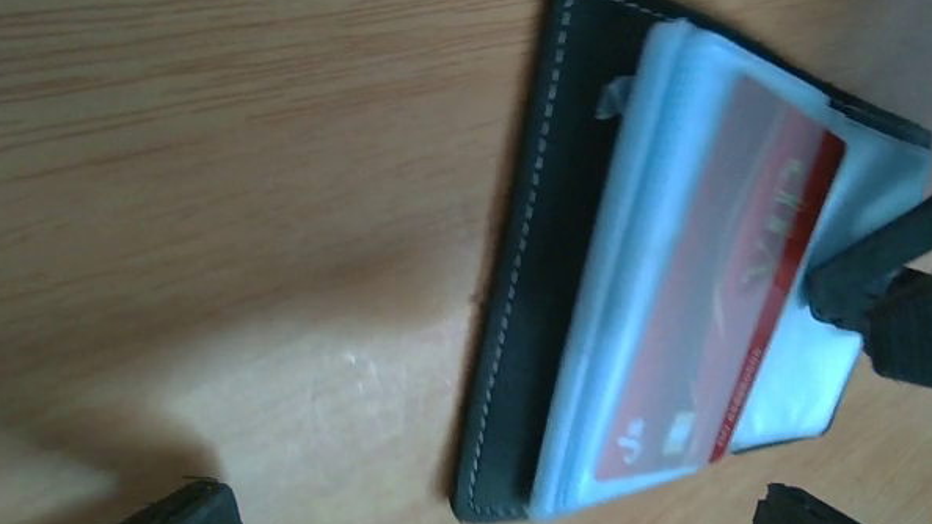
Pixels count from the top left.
Query: Is the red credit card at pixel (769, 168)'s pixel x-coordinate greater than half the image width?
Result: yes
Query: If a plan requires the red credit card at pixel (769, 168) to be left of the gripper in the camera view, is that requirement met?
Result: no
